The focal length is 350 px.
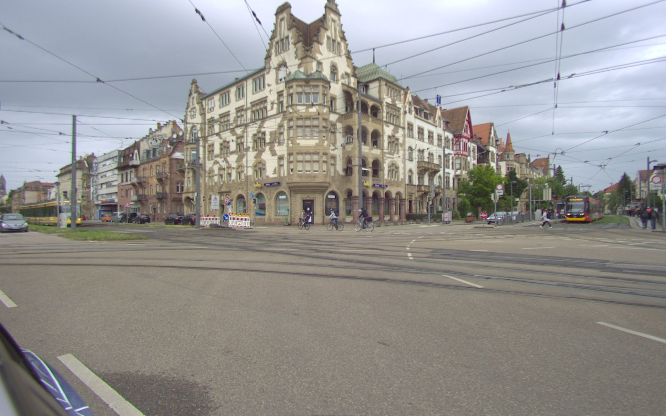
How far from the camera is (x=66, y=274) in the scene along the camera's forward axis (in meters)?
8.39

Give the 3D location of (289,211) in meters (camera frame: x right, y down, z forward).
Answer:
(-4.20, 0.52, 38.28)

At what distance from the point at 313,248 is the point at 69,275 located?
8511mm

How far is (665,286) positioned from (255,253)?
11.1 metres

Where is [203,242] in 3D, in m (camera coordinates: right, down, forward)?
(-6.79, 1.87, 18.81)

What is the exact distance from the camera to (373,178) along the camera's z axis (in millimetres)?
42429

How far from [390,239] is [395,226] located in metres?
17.4

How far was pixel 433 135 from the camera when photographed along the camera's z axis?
58.3 meters

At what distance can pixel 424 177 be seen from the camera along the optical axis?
55.5 m

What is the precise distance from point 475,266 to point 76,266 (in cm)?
1094

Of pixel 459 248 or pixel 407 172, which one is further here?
pixel 407 172

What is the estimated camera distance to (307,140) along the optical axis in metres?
36.5

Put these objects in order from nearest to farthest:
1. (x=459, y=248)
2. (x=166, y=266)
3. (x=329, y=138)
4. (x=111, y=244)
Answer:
1. (x=166, y=266)
2. (x=459, y=248)
3. (x=111, y=244)
4. (x=329, y=138)

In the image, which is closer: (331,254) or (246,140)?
(331,254)

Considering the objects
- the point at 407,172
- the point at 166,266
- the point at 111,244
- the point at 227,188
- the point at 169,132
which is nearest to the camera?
the point at 166,266

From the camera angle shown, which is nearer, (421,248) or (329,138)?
(421,248)

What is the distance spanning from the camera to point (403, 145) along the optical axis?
46946mm

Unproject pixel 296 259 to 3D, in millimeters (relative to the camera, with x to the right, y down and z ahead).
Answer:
(-998, 1643, 11042)

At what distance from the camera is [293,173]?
119 ft

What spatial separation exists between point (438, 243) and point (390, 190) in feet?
91.9

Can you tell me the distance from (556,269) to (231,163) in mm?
43049

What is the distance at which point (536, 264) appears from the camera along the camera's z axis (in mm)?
9547

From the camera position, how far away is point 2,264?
10175 millimetres
